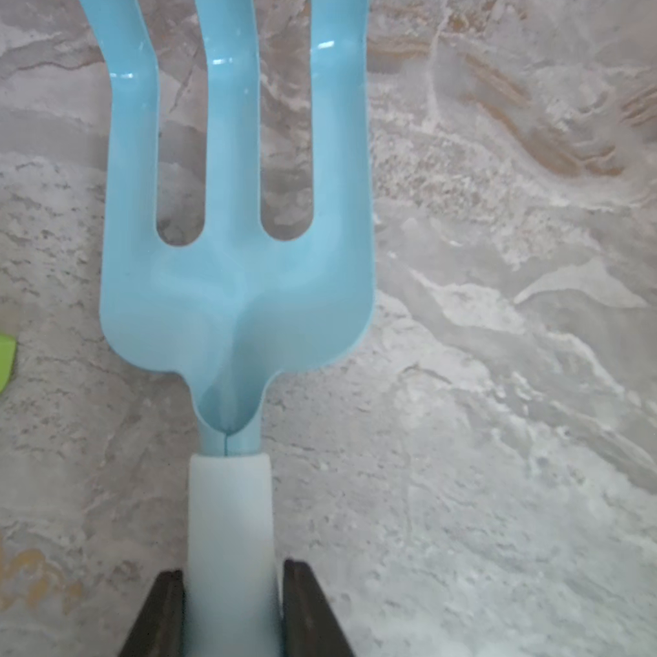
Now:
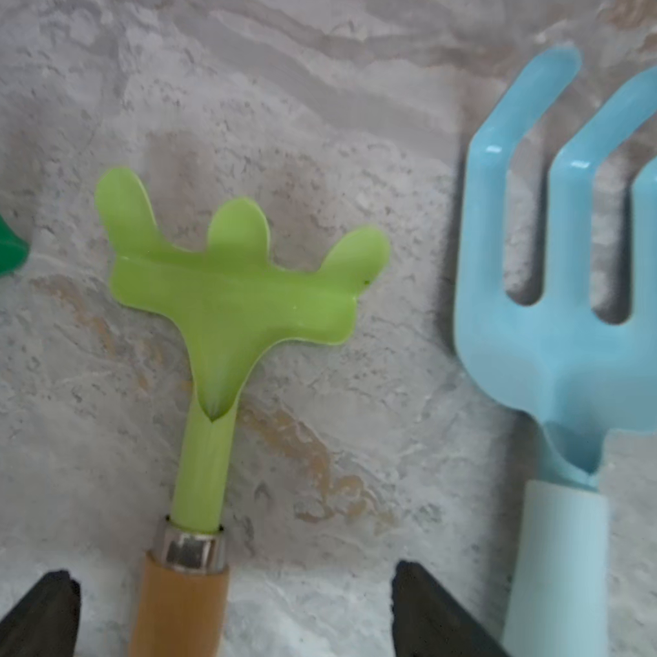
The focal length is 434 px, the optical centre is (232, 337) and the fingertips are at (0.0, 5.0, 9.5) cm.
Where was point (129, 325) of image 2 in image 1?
out of view
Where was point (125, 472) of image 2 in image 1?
out of view
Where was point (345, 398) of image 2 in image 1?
[14, 459]
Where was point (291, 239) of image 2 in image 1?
out of view
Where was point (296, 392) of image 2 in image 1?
out of view
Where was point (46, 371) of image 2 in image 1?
out of view
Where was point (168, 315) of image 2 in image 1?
out of view
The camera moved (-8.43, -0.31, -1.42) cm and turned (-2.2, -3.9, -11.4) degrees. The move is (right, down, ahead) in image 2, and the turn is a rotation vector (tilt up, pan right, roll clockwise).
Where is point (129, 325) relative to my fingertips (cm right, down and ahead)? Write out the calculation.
In image 1: out of view, so can't triangulate
Depth by eye ≈ 13.0 cm
Right of the camera = (x − centre x) × depth / focal length = (129 − 232) × 13.0 / 434 = -3.1 cm
Down from the camera = (y − centre y) × depth / focal length = (325 − 337) × 13.0 / 434 = -0.4 cm
Offset = (right, down, depth) − fingertips = (-3.1, -0.4, 13.0) − (0.0, 5.0, 9.5) = (-3.1, -5.4, 3.5) cm
Between the fingers? no
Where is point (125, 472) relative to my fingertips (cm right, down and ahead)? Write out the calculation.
In image 1: out of view, so can't triangulate
Depth by eye ≈ 12.5 cm
Right of the camera ≈ -3.1 cm
Down from the camera ≈ 3.6 cm
Offset = (right, down, depth) − fingertips = (-3.1, 3.6, 12.5) − (0.0, 5.0, 9.5) = (-3.1, -1.4, 3.0) cm
Between the fingers? no
